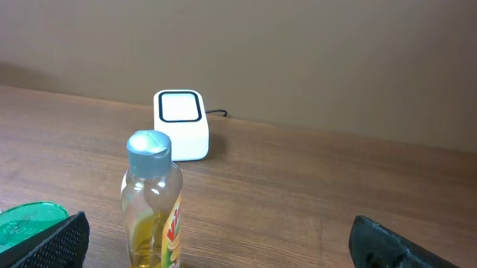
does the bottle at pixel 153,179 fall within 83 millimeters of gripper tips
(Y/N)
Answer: N.
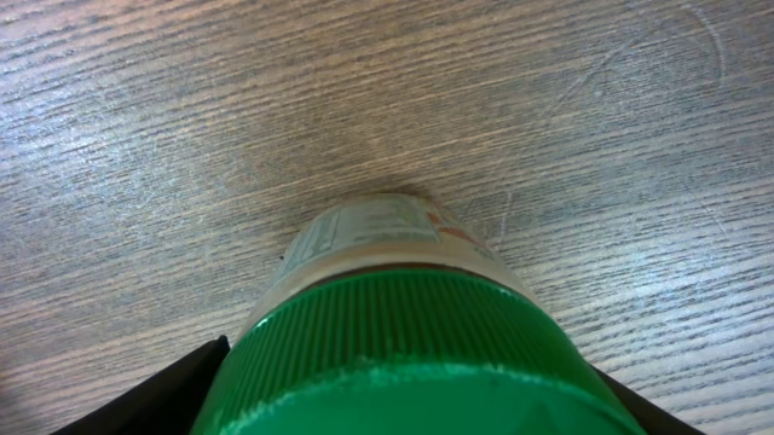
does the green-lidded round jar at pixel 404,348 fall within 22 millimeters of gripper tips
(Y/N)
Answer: N.
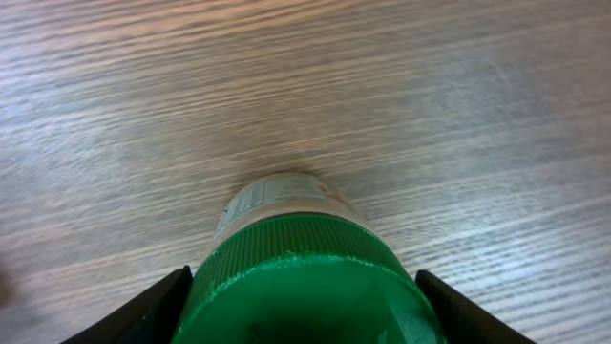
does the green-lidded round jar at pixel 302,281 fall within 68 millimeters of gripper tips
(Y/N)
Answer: Y.
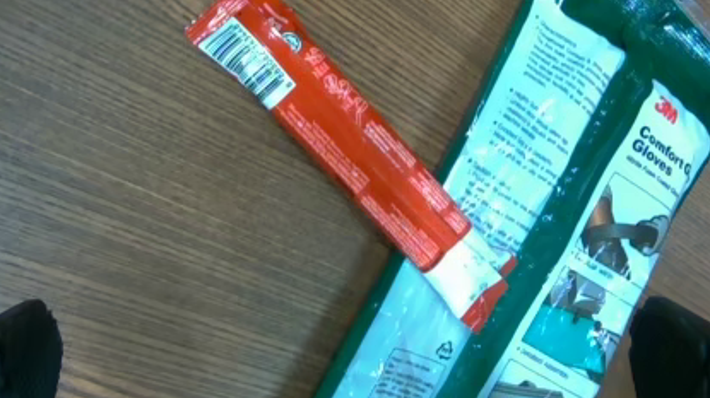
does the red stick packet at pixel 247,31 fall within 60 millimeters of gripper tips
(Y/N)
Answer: N.
